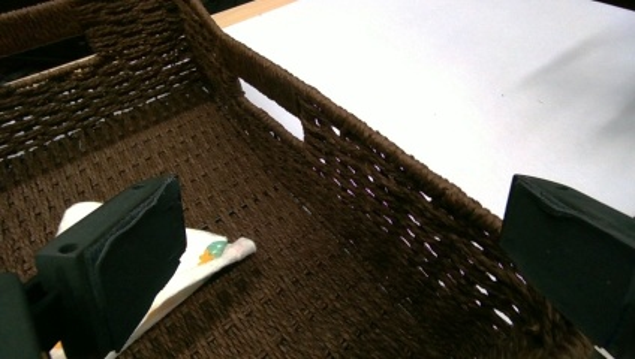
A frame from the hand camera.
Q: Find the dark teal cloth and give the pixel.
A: not in this picture
Q: Which of point (583, 59) and the cloth is at the greater distance from the camera?
A: point (583, 59)
